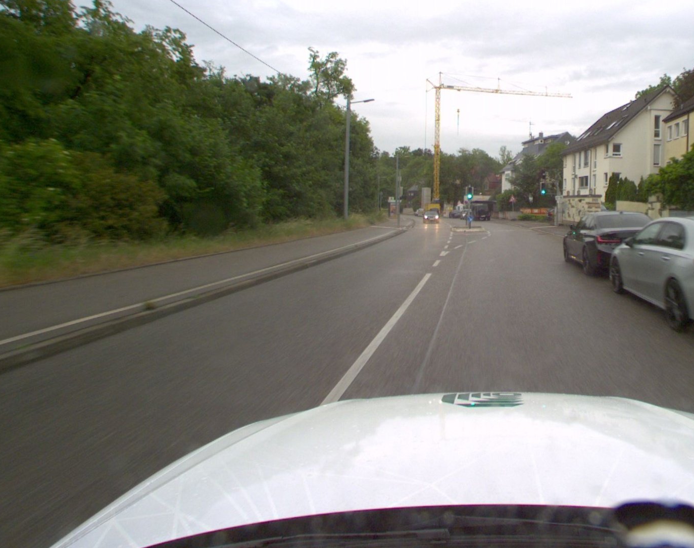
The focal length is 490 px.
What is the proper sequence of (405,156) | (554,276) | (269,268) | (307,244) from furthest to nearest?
(405,156) → (307,244) → (269,268) → (554,276)

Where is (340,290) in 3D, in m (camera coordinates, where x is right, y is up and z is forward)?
(-0.01, -0.30, 9.74)

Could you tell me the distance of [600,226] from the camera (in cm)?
946

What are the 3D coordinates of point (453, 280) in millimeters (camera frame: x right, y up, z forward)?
(2309, -152, 10364)

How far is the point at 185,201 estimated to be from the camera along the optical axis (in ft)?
60.4

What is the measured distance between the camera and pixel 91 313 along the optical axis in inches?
309

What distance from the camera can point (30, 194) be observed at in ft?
47.1

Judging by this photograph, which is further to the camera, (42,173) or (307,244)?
(307,244)

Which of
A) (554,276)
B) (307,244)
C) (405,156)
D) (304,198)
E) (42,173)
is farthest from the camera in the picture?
(405,156)

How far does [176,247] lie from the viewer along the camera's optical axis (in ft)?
49.8

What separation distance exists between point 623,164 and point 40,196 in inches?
1691

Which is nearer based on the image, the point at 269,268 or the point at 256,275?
the point at 256,275

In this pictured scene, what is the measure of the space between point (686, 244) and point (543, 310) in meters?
2.23

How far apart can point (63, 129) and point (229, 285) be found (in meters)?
12.4

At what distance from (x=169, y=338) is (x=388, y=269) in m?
6.86

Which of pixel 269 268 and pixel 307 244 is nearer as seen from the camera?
pixel 269 268

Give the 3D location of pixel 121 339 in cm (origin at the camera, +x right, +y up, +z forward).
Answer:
(-249, -70, 681)

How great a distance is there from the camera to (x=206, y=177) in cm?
1885

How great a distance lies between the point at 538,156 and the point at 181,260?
6356 centimetres

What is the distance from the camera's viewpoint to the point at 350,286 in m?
10.2

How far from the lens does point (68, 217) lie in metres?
14.5

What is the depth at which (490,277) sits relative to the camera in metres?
10.5

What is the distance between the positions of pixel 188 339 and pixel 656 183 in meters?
18.3
